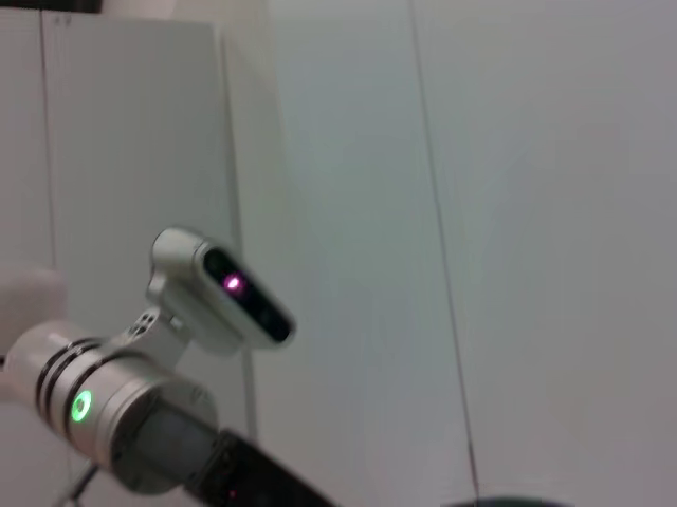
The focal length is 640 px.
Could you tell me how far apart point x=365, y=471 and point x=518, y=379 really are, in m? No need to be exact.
Approx. 0.34m
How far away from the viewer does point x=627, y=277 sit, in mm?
Approx. 445mm
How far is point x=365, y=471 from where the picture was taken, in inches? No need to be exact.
Approx. 32in
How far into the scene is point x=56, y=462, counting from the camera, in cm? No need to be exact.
Approx. 124cm
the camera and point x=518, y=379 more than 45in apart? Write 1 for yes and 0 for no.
0
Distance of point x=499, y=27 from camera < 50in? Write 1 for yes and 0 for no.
1
